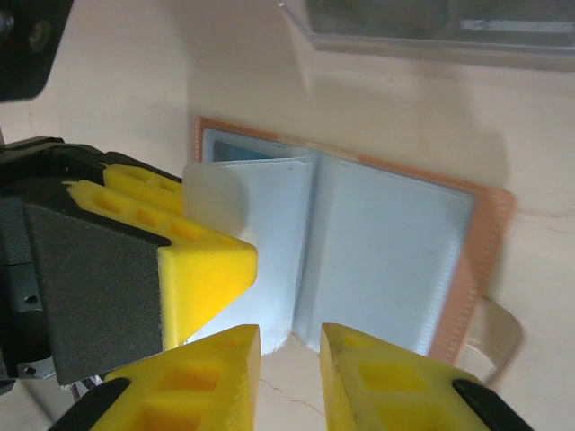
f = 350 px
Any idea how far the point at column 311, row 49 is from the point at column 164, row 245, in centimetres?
Approximately 10.4cm.
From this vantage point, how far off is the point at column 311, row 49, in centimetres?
Approximately 14.9cm.
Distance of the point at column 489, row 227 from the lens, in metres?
Approximately 0.120m.
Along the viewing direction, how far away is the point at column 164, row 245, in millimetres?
Approximately 96mm.
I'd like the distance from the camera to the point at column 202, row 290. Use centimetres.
Approximately 10.7cm.
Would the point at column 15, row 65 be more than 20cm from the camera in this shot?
No.
